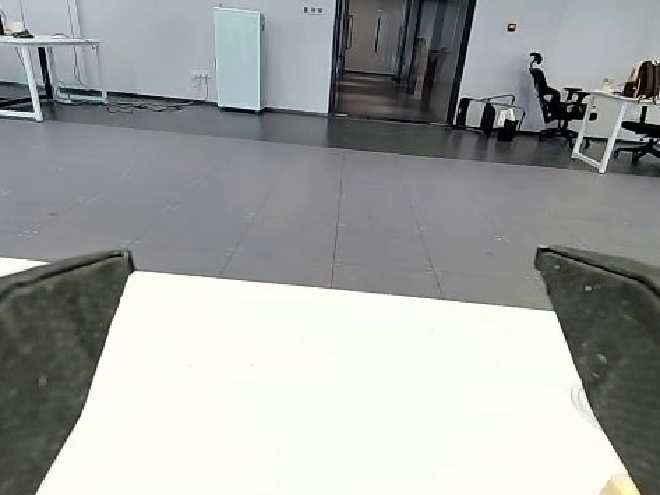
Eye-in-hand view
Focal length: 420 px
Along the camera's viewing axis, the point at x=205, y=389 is 0.327 m out.
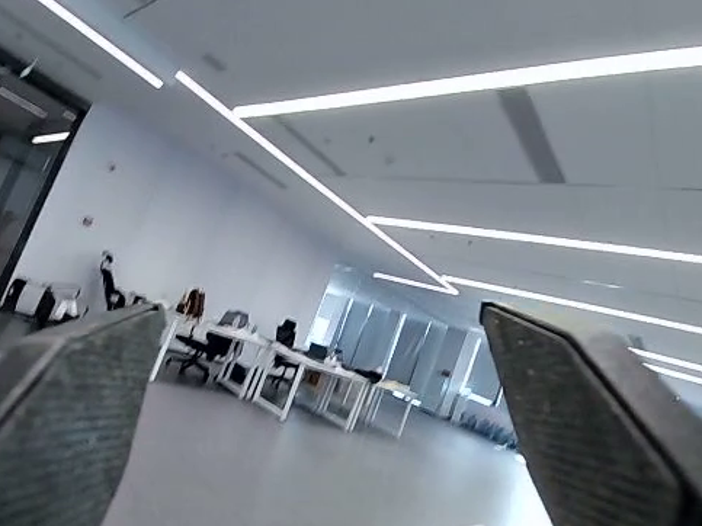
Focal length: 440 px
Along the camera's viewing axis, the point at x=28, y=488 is 0.050 m out.
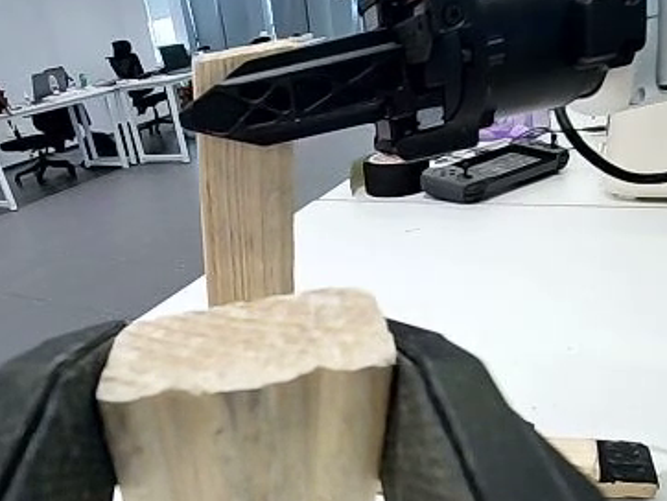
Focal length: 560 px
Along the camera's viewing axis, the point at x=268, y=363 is 0.077 m out.
